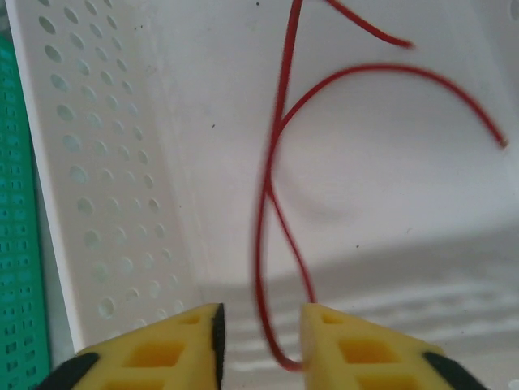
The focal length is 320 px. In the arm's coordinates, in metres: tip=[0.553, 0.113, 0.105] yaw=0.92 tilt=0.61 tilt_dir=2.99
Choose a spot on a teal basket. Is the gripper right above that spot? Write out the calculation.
Teal basket: at (24, 348)
Going straight down, the gripper lands at: (311, 273)
Gap right in the image: about -0.184 m
Gap up in the image: about -0.054 m
Image right, in the arm's axes = (cos(yaw), sin(yaw)) = (cos(0.92), sin(0.92)) = (0.606, 0.796)
Image up, in the arm's axes = (-sin(yaw), cos(yaw)) = (-0.796, 0.606)
Move = gap right * image right + gap up * image up = -0.184 * (0.606, 0.796) + (-0.054) * (-0.796, 0.606) = (-0.069, -0.179) m
Target = tip + move = (0.553, 0.113) + (-0.069, -0.179) = (0.484, -0.066) m
Distance to move = sqrt((-0.069)^2 + (-0.179)^2) = 0.192 m
Lined up (within 0.02 m)? 0.192 >= 0.02, so no
